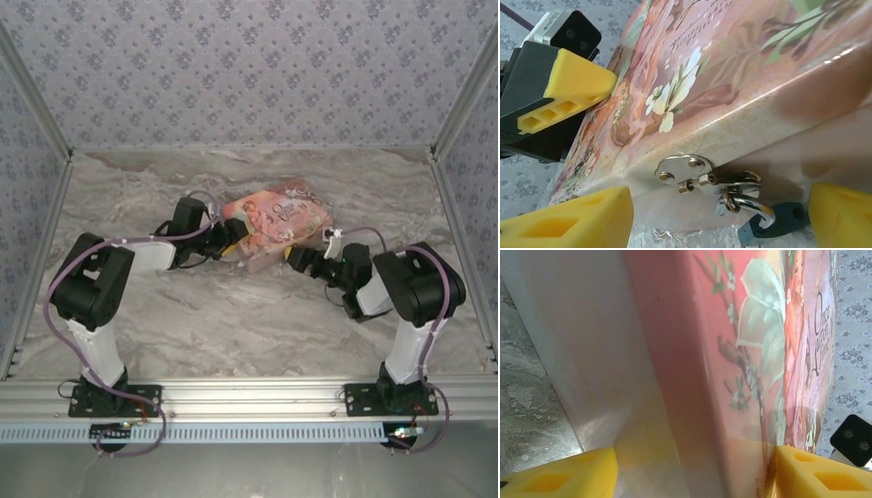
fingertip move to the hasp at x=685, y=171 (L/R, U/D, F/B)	Left 1.1cm, then up 1.5cm, then back 0.4cm.
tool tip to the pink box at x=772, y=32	5.9cm.
